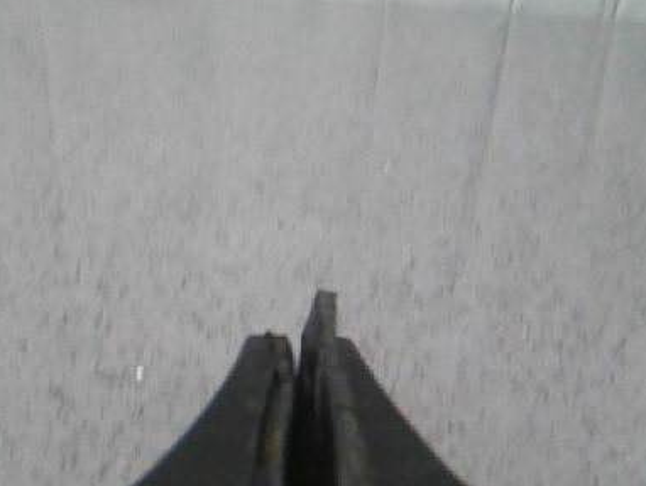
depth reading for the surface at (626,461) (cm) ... 23.4
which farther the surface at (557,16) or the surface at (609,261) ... surface at (557,16)
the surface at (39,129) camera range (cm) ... 41.7
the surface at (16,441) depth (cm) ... 22.1
